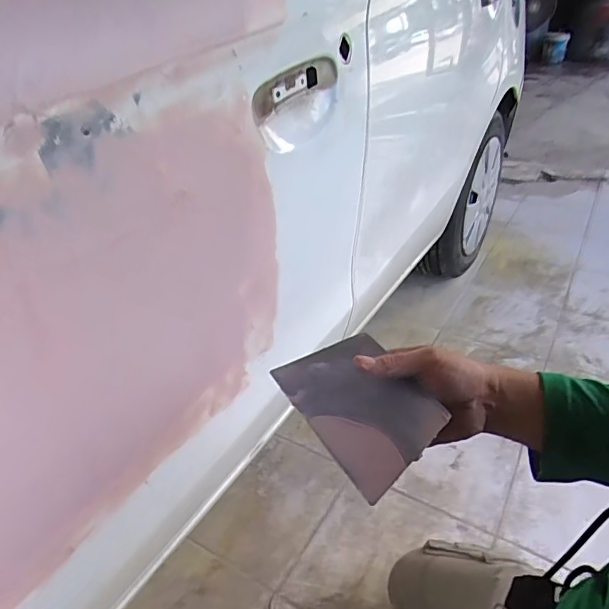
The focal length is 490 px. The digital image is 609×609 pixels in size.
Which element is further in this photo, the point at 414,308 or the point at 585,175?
the point at 585,175

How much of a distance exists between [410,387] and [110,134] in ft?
1.01

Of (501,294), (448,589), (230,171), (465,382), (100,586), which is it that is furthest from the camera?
(501,294)

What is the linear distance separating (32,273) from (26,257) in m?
0.01

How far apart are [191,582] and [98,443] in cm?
59.2

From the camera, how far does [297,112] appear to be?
0.56 m

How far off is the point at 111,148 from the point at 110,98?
1.35 inches

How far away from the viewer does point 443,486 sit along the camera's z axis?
103.7 cm

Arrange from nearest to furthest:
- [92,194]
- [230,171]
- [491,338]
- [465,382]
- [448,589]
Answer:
1. [92,194]
2. [465,382]
3. [230,171]
4. [448,589]
5. [491,338]

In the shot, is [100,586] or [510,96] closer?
[100,586]

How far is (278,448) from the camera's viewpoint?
112.6 cm

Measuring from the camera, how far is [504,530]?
96.1cm

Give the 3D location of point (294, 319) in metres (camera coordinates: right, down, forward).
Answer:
(-0.015, 0.023, 0.748)

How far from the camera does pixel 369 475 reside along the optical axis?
1.241ft

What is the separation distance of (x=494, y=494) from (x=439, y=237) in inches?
27.08

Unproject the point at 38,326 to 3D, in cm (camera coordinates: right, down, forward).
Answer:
(-18.3, 1.5, 33.9)

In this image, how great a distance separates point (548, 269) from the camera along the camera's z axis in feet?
5.78

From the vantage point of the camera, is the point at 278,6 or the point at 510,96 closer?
the point at 278,6

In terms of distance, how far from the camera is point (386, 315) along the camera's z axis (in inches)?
61.31

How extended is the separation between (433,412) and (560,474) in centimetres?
14.9

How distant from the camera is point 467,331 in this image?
1.50 meters

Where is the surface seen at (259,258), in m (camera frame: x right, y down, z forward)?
(-0.050, -0.051, 0.543)

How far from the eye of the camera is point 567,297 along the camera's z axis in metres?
1.64
